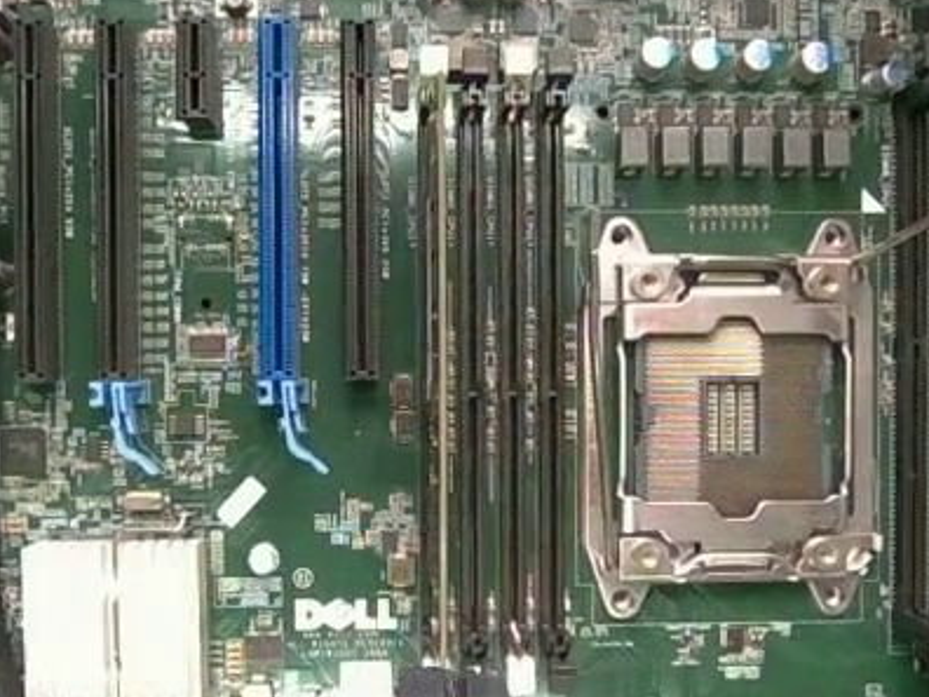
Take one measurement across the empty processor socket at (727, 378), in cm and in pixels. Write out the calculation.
Real size ≈ 8.4 cm
Endpoints: (725, 257), (732, 583)
Apparent size = √((732 − 725)² + (583 − 257)²) = 326 px
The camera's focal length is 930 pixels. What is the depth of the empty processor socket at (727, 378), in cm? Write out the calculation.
Distance = focal length × real size ÷ apparent size = 930 × 8.4 ÷ 326 = 24.0 cm
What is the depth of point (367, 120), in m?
0.23
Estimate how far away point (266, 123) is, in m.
0.23
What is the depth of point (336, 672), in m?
0.24
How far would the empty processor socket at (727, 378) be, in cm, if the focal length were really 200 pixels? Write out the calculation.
Distance = focal length × real size ÷ apparent size = 200 × 8.4 ÷ 326 = 5.2 cm
